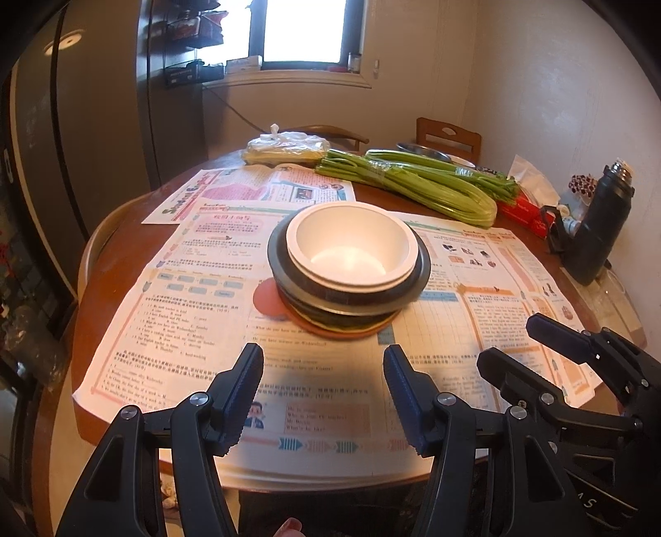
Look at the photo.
[request] What's the distance to the point at 283,376 from the camera position?
A) 2 inches
B) 15 inches
C) 8 inches
D) 4 inches
[reply] C
[request] Is the distance from the camera to the point at 398,472 smaller than the distance from the camera to the point at 451,98?
A) Yes
B) No
[reply] A
[request] what is distance between the point at 451,98 and the point at 214,289
A) 294 inches
B) 65 inches
C) 139 inches
[reply] B
[request] Is it the point at 448,349 or the point at 214,289 that's closer to the camera?
A) the point at 214,289
B) the point at 448,349
[reply] B
